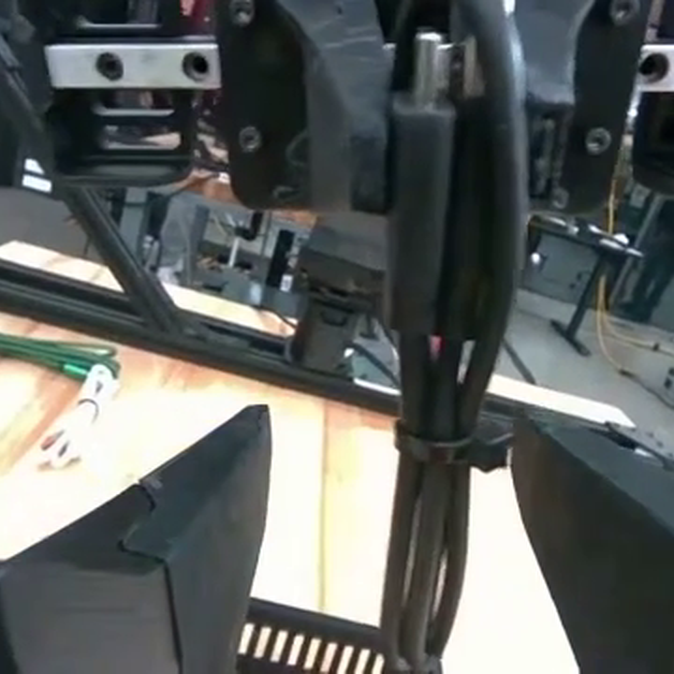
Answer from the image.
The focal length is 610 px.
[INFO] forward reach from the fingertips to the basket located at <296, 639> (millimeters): 88
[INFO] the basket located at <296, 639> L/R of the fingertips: left
